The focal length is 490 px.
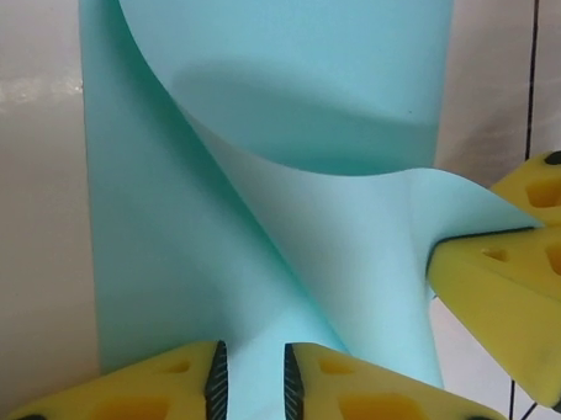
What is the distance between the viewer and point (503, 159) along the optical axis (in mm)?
171

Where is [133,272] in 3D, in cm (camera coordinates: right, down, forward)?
(-2.5, 1.1, 8.2)

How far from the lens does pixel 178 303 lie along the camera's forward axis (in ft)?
0.29

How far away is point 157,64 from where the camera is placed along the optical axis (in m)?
0.08

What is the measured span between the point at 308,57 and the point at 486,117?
0.08m

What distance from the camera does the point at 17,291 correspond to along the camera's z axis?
69mm

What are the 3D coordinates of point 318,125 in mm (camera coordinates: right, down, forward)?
(8, -18, 104)

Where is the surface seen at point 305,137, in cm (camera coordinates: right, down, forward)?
(0.5, -1.5, 10.2)

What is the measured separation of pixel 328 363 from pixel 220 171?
0.126 feet

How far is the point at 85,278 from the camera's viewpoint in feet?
0.25

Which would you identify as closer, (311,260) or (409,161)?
(311,260)

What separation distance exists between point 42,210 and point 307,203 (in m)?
0.05

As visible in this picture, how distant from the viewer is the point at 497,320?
0.12 m

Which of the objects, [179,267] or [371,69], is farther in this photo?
[371,69]

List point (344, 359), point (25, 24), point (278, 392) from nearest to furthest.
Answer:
1. point (25, 24)
2. point (344, 359)
3. point (278, 392)

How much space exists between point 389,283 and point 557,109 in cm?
13.2

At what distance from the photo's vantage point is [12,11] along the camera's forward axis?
0.201 ft

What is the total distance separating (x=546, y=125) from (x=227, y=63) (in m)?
0.15

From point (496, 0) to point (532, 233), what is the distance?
76 millimetres

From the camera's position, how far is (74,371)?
3.08 inches

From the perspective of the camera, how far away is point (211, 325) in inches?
3.78

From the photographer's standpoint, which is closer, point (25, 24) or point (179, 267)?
point (25, 24)

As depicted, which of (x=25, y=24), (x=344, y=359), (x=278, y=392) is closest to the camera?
(x=25, y=24)
